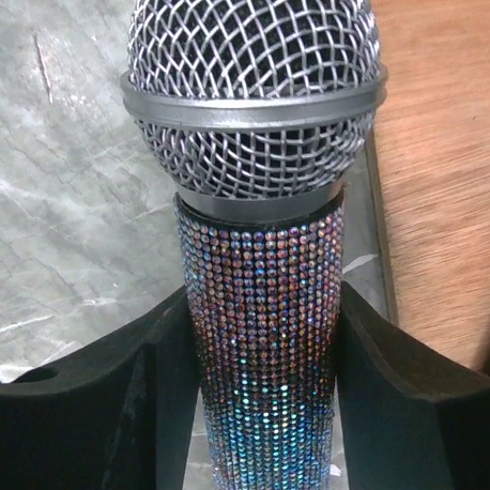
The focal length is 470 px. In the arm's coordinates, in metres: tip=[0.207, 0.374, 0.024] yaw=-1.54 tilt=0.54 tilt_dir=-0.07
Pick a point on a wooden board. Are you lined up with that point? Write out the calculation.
Wooden board: pixel (487, 137)
Spot straight below the gripper: (267, 289)
Gap right in the picture ≈ 0.066 m
Gap up in the picture ≈ 0.047 m
Picture right, in the arm's axes = (cos(yaw), sin(yaw)) = (cos(-1.54), sin(-1.54)) = (0.031, -1.000)
Picture up, in the arm's axes = (-sin(yaw), cos(yaw)) = (1.000, 0.031)
Move = gap right * picture right + gap up * picture up = 0.066 * (0.031, -1.000) + 0.047 * (1.000, 0.031) = (0.049, -0.065) m
Target = tip + move = (0.207, 0.374) + (0.049, -0.065) = (0.256, 0.309) m
Distance to move = sqrt(0.049^2 + (-0.065)^2) = 0.081 m
Lined up (within 0.02 m)? 0.081 >= 0.02, so no
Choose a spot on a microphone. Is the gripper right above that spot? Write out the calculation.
Microphone: pixel (254, 83)
Spot straight below the gripper: (267, 289)
Gap right in the picture ≈ -0.002 m
Gap up in the picture ≈ 0.064 m
Picture right, in the arm's axes = (cos(yaw), sin(yaw)) = (cos(-1.54), sin(-1.54)) = (0.031, -1.000)
Picture up, in the arm's axes = (-sin(yaw), cos(yaw)) = (1.000, 0.031)
Move = gap right * picture right + gap up * picture up = -0.002 * (0.031, -1.000) + 0.064 * (1.000, 0.031) = (0.064, 0.004) m
Target = tip + move = (0.207, 0.374) + (0.064, 0.004) = (0.271, 0.378) m
Distance to move = sqrt(0.064^2 + 0.004^2) = 0.064 m
Lined up (within 0.02 m)? 0.064 >= 0.02, so no
